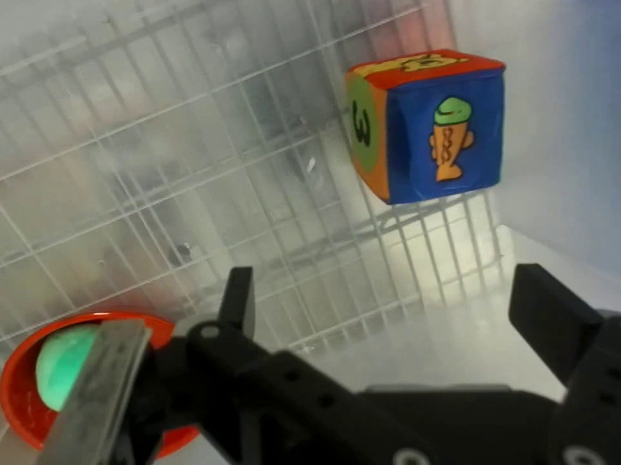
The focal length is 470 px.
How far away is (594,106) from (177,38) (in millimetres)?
271

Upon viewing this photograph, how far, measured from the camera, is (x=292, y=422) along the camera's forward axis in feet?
0.272

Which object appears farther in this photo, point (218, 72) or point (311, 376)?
point (218, 72)

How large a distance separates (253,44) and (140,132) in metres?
0.101

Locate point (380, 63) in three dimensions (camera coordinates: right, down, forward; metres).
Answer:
(0.048, -0.118, 0.332)

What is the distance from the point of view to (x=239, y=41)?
1.057 feet

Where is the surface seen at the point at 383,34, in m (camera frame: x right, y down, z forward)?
(0.052, -0.140, 0.338)

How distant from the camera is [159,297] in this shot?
395 millimetres

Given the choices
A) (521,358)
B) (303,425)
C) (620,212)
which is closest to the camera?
(303,425)

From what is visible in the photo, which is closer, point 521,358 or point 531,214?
point 531,214

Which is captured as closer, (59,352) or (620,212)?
(620,212)

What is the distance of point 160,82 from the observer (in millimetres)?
324

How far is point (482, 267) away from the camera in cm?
44.6

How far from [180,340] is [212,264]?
0.279 meters

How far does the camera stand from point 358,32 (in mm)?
334

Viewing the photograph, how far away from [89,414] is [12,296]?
13.53 inches

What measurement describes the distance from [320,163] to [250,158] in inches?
2.16

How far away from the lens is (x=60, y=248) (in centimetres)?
36.1

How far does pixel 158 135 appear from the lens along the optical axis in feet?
1.113

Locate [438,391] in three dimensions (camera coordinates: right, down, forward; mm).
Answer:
(26, 32, 97)

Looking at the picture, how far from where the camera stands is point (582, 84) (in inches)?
12.03

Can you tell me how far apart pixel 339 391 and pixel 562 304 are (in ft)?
0.260

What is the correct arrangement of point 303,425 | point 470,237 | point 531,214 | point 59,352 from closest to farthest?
point 303,425 < point 59,352 < point 531,214 < point 470,237
